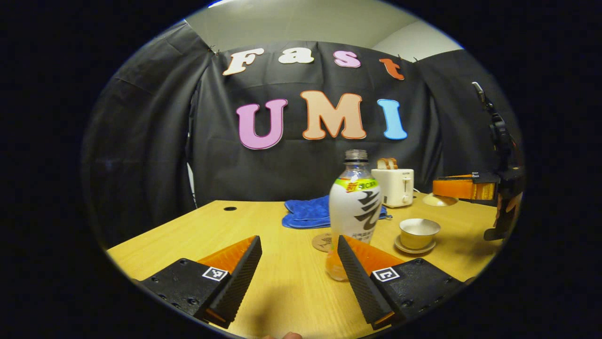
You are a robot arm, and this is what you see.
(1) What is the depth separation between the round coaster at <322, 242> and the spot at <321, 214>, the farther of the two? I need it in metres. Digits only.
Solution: 0.158
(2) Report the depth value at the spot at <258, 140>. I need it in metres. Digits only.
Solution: 0.754
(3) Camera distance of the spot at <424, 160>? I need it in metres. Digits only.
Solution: 0.740
